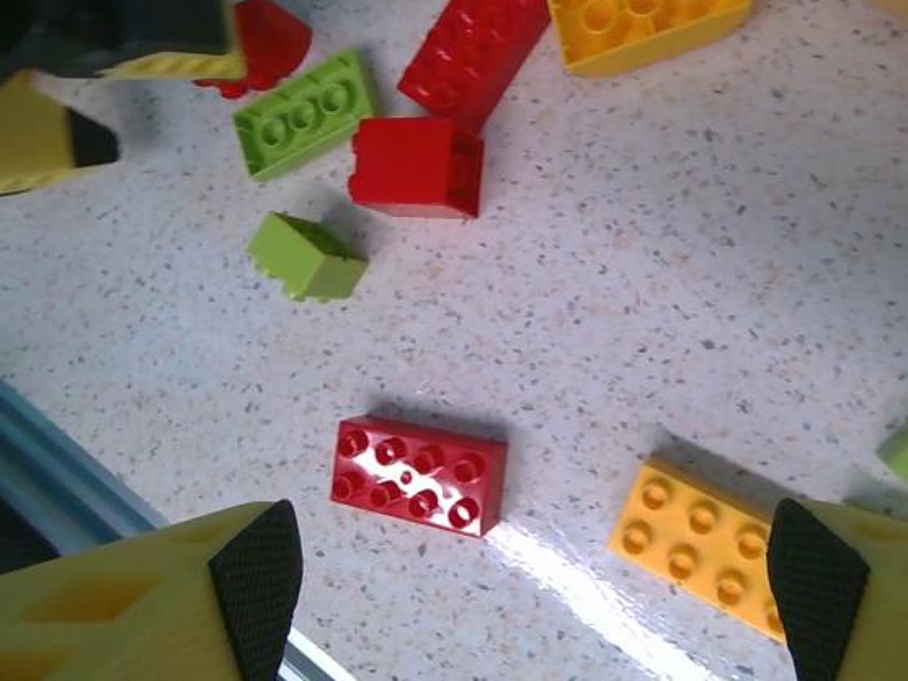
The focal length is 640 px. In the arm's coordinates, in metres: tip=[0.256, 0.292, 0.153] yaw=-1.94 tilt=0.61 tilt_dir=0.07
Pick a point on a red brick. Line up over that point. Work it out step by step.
Red brick: at (418, 474)
Spot straight below the gripper: (648, 425)
Offset right in the image ≈ -0.080 m
Offset up in the image ≈ -0.017 m
Image right, in the arm's axes = (cos(yaw), sin(yaw)) = (cos(-1.94), sin(-1.94)) = (-0.361, -0.933)
Image up, in the arm's axes = (-sin(yaw), cos(yaw)) = (0.933, -0.361)
Move = offset right * image right + offset up * image up = -0.080 * (-0.361, -0.933) + (-0.017) * (0.933, -0.361) = (0.013, 0.081) m
New position = tip + move = (0.256, 0.292) + (0.013, 0.081) = (0.269, 0.373) m
Distance to move = sqrt(0.013^2 + 0.081^2) = 0.082 m
Lined up to begin with (within 0.02 m)? 0.082 >= 0.02, so no
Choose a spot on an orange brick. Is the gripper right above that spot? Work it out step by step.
Orange brick: at (703, 543)
Spot straight below the gripper: (648, 425)
Offset right in the image ≈ 0.018 m
Offset up in the image ≈ -0.035 m
Image right, in the arm's axes = (cos(yaw), sin(yaw)) = (cos(-1.94), sin(-1.94)) = (-0.361, -0.933)
Image up, in the arm's axes = (-sin(yaw), cos(yaw)) = (0.933, -0.361)
Move = offset right * image right + offset up * image up = 0.018 * (-0.361, -0.933) + (-0.035) * (0.933, -0.361) = (-0.039, -0.004) m
New position = tip + move = (0.256, 0.292) + (-0.039, -0.004) = (0.217, 0.288) m
Distance to move = sqrt((-0.039)^2 + (-0.004)^2) = 0.039 m
Lined up (within 0.02 m)? 0.039 >= 0.02, so no
